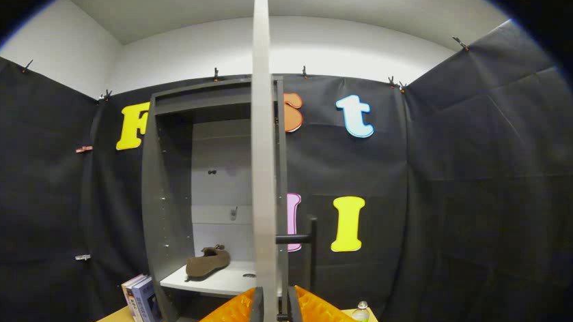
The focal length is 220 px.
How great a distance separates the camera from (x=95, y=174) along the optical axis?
2.796 feet

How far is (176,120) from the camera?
0.665 meters

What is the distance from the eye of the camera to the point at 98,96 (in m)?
0.992

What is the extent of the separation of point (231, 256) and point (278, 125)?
21.59 inches

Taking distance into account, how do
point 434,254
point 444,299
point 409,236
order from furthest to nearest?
point 409,236, point 434,254, point 444,299

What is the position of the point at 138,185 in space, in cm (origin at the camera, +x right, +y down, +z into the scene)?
(-68.5, 10.6, 87.7)

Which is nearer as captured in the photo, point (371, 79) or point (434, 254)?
point (434, 254)

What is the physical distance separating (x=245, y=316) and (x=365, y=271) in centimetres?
101.0

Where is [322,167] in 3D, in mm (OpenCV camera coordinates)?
(153, 29, 961)

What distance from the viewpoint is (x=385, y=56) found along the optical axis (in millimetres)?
1139

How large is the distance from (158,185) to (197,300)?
520 millimetres

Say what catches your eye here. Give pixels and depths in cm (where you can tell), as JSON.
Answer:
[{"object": "door", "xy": [263, 181]}, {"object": "brown shoe", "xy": [207, 262], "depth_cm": 52.3}]

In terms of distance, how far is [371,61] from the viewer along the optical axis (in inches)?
44.23

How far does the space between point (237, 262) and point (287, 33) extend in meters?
1.388

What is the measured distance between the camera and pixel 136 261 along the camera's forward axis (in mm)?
781

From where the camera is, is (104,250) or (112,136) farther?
(112,136)

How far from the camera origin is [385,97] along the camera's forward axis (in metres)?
1.049

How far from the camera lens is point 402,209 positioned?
0.933 meters
